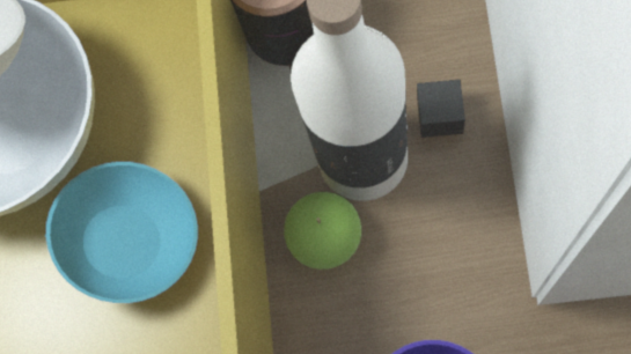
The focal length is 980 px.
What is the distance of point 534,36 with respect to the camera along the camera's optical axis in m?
0.624

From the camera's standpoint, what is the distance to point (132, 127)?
854 mm

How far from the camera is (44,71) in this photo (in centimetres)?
86.3

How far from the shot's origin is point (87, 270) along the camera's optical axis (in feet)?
2.613

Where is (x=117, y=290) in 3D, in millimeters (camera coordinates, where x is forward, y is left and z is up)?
(790, 157, -91)

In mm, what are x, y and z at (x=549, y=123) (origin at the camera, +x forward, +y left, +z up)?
(607, -147, 34)

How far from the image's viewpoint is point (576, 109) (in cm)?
51.9

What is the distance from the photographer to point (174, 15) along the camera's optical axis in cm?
88.0

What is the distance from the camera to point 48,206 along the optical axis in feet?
2.760

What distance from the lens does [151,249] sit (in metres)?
0.816

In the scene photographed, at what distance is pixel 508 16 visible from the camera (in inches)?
28.64

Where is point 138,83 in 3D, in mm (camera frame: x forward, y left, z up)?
(865, 155, 82)
